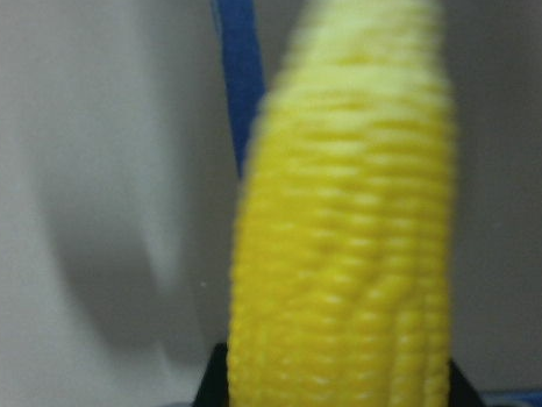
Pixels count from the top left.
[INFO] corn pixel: (350,244)
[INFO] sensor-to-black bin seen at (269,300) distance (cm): not in this picture
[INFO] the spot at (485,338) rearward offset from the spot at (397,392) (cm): 3.7
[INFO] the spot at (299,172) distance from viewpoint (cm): 11.4
